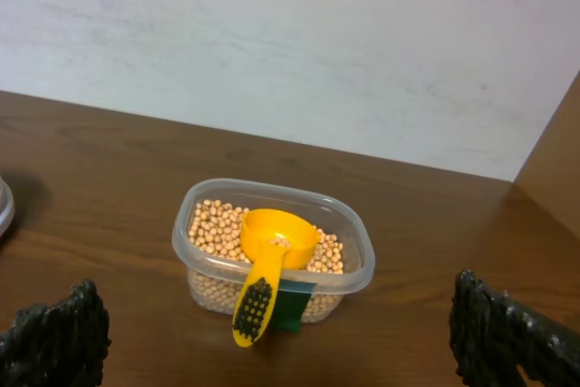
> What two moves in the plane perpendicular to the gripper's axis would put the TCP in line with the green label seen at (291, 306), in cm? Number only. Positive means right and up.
[+1.5, -12.2]
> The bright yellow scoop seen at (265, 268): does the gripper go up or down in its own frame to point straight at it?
down
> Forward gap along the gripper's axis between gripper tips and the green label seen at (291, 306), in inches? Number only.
5.4
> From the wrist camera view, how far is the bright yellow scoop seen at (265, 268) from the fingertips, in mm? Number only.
139
